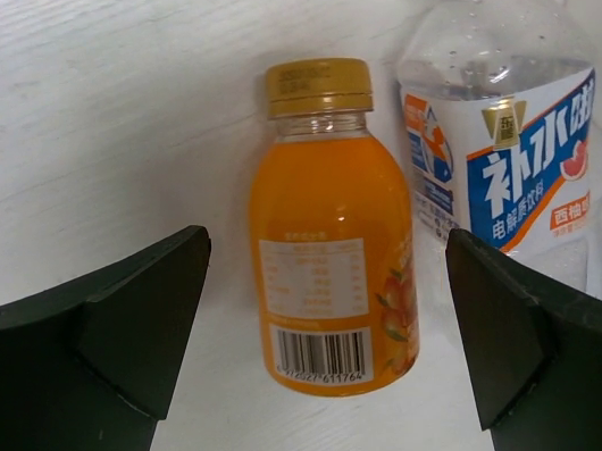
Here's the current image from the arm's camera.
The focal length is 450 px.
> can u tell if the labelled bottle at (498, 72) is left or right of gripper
right
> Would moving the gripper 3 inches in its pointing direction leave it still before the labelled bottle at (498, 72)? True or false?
false
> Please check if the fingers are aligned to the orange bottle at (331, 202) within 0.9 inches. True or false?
true
